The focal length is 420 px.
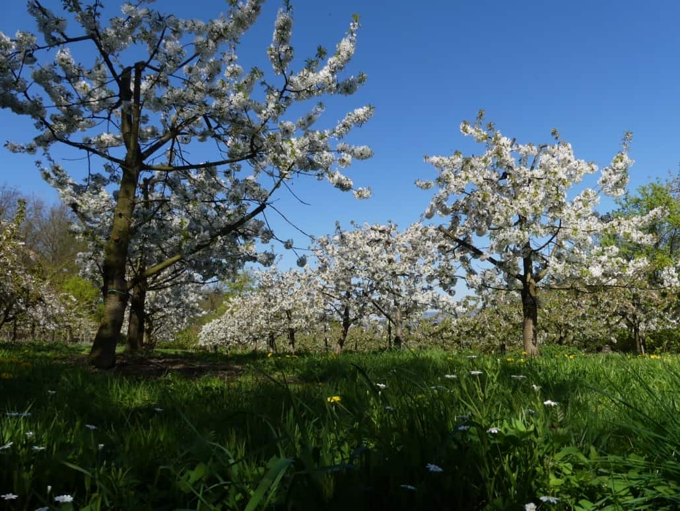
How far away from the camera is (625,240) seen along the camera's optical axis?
10750mm

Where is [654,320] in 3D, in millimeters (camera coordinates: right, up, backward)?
(17168, -3567, -22906)

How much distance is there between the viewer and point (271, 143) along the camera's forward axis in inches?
282

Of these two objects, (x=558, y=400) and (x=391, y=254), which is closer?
(x=558, y=400)

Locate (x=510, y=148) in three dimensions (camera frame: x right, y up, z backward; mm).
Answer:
(4384, 2747, -10781)

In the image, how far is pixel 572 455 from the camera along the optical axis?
1801mm

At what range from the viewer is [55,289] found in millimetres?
29938

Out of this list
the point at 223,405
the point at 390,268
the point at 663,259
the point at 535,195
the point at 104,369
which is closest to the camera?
the point at 223,405

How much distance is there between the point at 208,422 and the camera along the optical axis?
9.20ft

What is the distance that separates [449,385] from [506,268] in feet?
26.5

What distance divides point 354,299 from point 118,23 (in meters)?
15.7

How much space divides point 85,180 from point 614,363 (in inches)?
415

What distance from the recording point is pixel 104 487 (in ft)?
4.73

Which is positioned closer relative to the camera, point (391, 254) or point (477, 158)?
point (477, 158)

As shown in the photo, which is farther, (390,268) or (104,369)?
(390,268)

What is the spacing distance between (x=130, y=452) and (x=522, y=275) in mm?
10190

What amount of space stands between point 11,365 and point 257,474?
18.9ft

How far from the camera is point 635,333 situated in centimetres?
2412

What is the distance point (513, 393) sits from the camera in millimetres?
3172

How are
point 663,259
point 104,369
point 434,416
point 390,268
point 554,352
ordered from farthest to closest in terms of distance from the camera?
point 390,268 → point 554,352 → point 663,259 → point 104,369 → point 434,416

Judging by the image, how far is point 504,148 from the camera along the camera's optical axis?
10.7 m

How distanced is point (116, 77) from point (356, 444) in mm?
7302

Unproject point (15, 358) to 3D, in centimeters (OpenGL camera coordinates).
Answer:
(-520, -165, -672)
